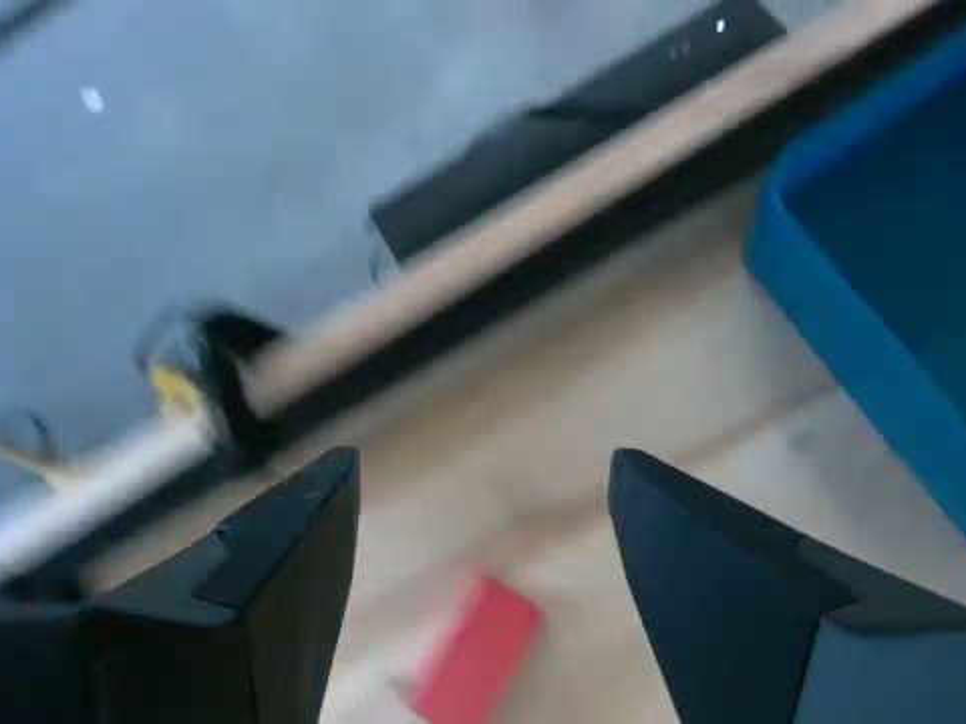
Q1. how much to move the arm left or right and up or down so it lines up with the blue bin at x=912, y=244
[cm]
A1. Correction is 18.6 centimeters to the right and 1.2 centimeters up.

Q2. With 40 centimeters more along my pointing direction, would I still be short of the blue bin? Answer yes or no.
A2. no

